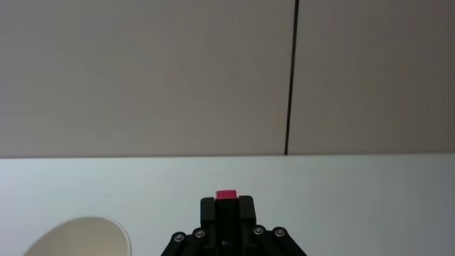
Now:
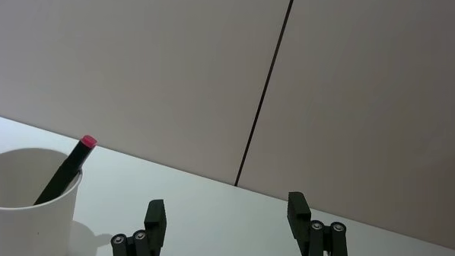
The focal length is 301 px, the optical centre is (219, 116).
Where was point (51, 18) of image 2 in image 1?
out of view
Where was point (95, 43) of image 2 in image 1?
[63, 39]
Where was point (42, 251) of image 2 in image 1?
out of view
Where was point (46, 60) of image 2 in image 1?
[20, 77]
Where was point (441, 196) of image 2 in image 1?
out of view
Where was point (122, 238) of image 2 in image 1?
on the gripper
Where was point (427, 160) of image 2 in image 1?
out of view
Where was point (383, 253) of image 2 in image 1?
out of view
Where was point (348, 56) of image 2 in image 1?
out of view
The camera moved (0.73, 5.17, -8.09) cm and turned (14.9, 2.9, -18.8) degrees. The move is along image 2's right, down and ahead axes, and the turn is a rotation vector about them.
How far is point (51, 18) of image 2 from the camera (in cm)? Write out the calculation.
Same point in image 1: out of view, so can't triangulate
Depth ≈ 43.3 cm
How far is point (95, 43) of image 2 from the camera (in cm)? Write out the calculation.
Same point in image 1: (63, 39)
Lens distortion: small
With the camera's turn undone = (63, 39) rotated by (-14.9, -2.9, 18.8) degrees = (72, 70)
Parallax in y = 70 − 43 = 27 px
Pixels from centre = 70 − 116 = -46 px
Depth = (focal length × move down − pixels from centre × move ahead) ÷ parallax = (301 × 5.17 − (-46) × (-8.09)) ÷ 27 = (1556.17 − 372.14) ÷ 27 = 1184.03 ÷ 27 = 43.9 cm
